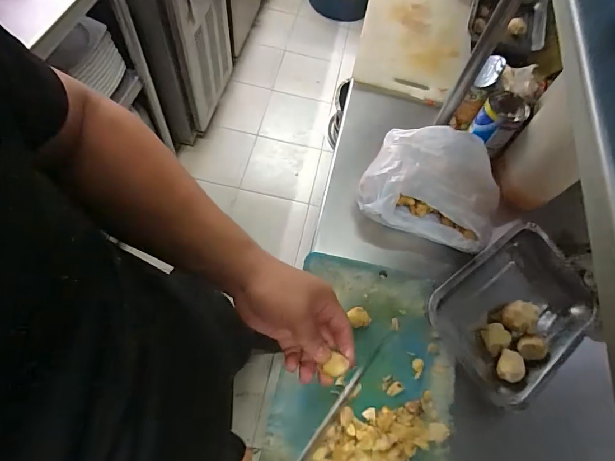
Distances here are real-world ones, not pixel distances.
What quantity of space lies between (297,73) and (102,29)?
3.016 ft

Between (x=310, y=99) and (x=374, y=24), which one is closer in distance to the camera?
(x=374, y=24)

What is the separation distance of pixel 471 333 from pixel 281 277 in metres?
0.330

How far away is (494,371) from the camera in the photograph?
1.713 feet

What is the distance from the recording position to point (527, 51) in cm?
85.4

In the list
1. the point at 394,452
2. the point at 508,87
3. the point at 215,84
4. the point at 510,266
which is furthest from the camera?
the point at 215,84

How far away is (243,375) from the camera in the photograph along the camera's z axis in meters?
1.218

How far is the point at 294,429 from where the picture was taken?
478mm

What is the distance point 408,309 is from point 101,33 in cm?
105.4

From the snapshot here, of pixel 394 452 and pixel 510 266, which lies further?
pixel 510 266

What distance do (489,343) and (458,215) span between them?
195mm

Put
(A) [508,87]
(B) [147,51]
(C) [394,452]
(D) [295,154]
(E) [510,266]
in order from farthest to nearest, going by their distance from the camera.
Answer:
(D) [295,154] → (B) [147,51] → (A) [508,87] → (E) [510,266] → (C) [394,452]

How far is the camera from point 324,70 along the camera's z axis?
1.787 meters

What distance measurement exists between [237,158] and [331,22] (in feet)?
2.904

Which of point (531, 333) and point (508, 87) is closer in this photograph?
point (531, 333)

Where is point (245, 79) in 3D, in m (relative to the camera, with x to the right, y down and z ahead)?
(-0.275, -0.673, 1.713)

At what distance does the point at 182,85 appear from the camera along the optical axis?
1.282 m

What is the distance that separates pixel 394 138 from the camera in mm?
613

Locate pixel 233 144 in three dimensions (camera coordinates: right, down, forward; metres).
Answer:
(-0.319, -0.375, 1.667)

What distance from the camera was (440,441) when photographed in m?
0.486

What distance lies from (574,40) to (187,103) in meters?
1.149

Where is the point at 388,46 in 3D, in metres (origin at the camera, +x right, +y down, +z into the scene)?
(0.177, -0.400, 0.822)

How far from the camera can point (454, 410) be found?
50.7cm
